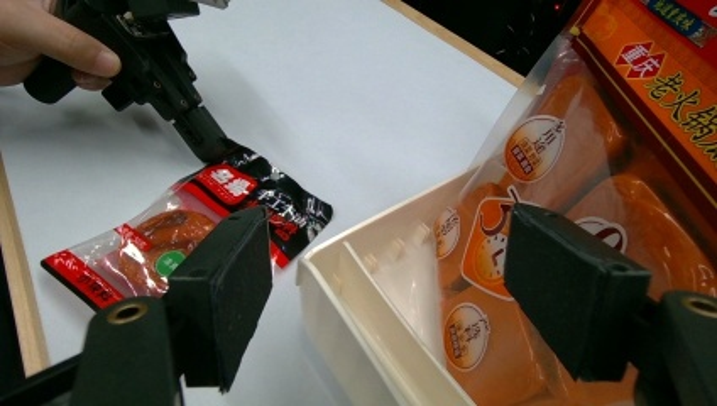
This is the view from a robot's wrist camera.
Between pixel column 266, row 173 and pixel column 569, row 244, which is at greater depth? Pixel column 266, row 173
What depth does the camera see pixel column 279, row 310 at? Approximately 23.0 centimeters
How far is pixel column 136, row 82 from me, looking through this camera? Approximately 26.1 centimeters
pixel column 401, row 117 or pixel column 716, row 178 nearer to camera Pixel column 716, row 178
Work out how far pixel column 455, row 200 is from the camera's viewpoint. Approximately 23.3 centimeters
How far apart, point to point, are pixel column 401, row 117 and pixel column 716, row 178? Approximately 29.5 centimeters
